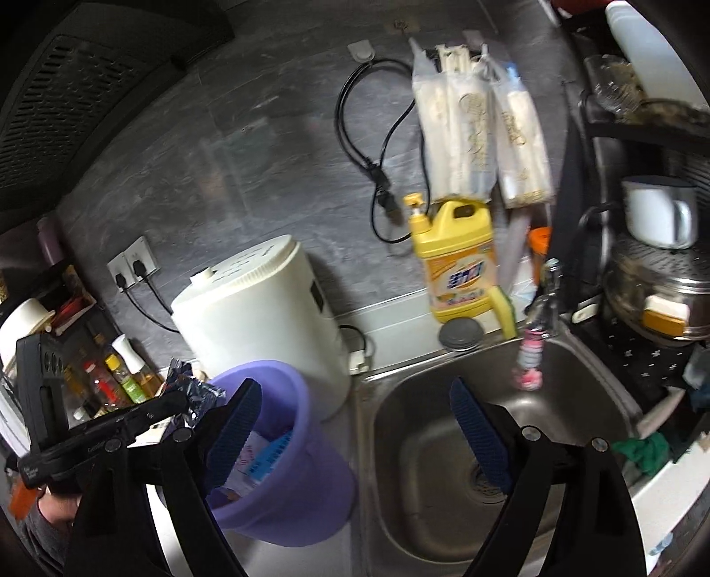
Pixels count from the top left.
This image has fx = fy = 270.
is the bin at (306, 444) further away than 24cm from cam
No.
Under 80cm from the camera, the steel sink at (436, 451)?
Yes.
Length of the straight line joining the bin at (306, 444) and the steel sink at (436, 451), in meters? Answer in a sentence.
distance from the bin at (306, 444) to the steel sink at (436, 451) is roughly 0.357m
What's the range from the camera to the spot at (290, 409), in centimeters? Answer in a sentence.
The spot at (290, 409) appears at a camera distance of 29.2cm.
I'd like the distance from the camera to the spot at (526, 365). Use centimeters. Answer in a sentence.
In this image, the depth of the spot at (526, 365) is roughly 29.2cm.
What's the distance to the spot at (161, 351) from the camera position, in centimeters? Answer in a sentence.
The camera is separated from the spot at (161, 351) by 61.3cm.
